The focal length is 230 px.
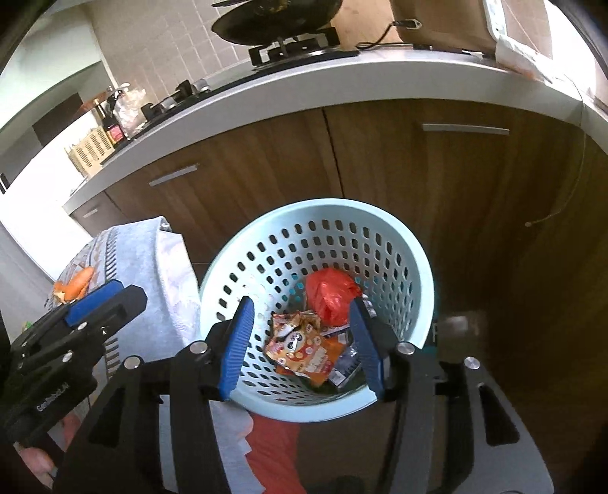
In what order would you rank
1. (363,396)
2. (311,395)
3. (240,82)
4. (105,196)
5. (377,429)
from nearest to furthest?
(363,396), (311,395), (240,82), (377,429), (105,196)

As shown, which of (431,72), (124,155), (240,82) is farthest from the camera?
(124,155)

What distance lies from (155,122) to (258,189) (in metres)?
0.285

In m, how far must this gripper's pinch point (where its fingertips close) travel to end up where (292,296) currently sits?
0.299

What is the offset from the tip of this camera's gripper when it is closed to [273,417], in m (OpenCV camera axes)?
(-0.026, 0.109, 0.031)

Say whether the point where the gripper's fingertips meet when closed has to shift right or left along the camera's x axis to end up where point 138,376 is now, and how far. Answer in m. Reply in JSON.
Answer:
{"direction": "left", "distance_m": 0.057}

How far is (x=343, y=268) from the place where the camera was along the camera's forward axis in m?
0.389

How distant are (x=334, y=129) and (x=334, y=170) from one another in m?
0.069

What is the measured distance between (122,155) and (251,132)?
0.293 metres

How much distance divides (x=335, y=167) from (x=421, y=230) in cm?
20.7

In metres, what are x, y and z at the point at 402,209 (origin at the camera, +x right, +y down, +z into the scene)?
(0.171, -0.066, 0.374)

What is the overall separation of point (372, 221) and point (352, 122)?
13.4 cm

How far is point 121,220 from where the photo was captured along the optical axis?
21.36 inches

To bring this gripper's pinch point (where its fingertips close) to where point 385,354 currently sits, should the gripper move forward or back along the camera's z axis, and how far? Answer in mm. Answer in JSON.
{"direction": "back", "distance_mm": 56}

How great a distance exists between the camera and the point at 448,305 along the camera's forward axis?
57.4 cm

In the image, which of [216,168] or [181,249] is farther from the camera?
[216,168]

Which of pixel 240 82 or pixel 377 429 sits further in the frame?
pixel 377 429

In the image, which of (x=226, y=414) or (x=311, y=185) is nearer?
(x=226, y=414)

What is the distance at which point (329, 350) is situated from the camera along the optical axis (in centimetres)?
34.4

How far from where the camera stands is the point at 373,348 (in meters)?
0.079

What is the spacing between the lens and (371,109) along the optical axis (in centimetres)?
25.0

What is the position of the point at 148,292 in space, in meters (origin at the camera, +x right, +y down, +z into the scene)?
(-0.179, 0.051, 0.224)

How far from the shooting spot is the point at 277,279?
38.8 cm

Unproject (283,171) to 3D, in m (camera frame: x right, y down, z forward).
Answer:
(-0.031, -0.120, 0.359)

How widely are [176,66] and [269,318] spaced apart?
101.7 centimetres

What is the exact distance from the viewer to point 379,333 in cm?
8.6

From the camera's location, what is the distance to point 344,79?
0.217m
